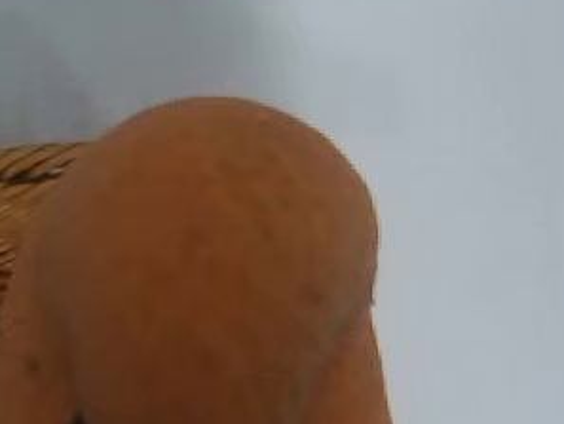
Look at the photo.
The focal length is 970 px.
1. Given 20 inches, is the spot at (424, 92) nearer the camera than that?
yes
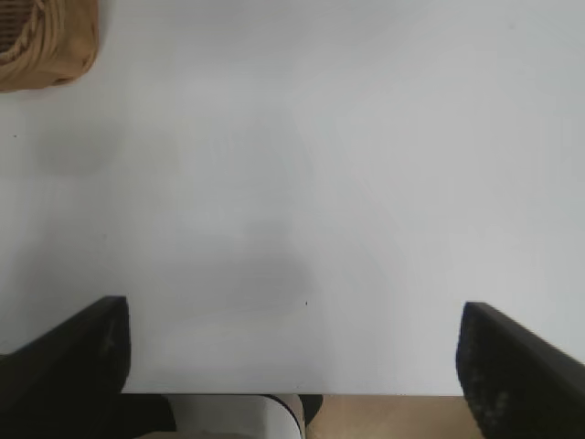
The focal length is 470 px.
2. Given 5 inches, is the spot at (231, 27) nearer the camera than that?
no
